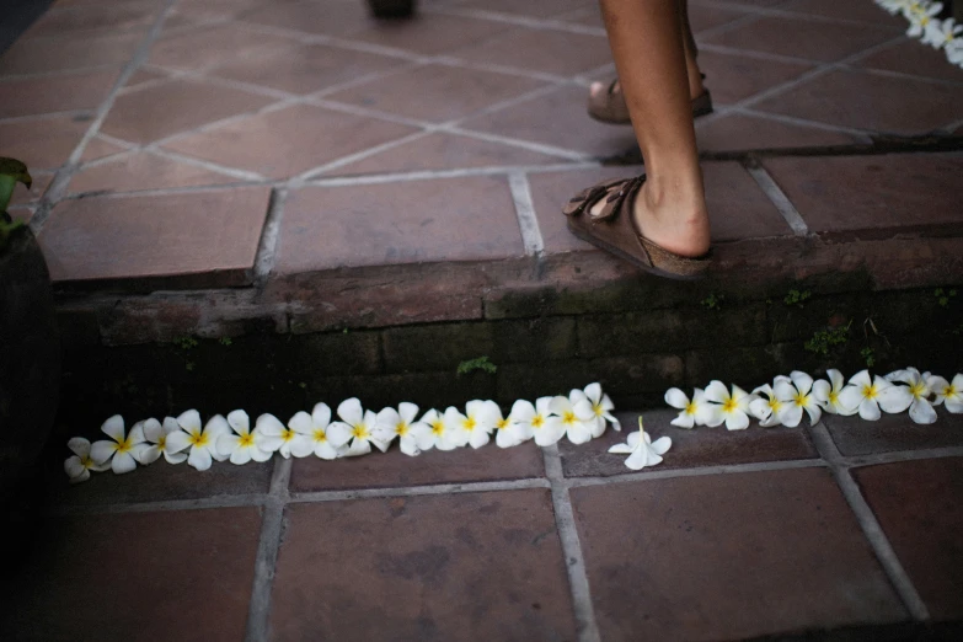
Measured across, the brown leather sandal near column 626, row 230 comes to 0.3 feet.
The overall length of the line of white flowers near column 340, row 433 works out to 2.1 feet.
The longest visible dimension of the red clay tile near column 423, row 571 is 1.0 feet.
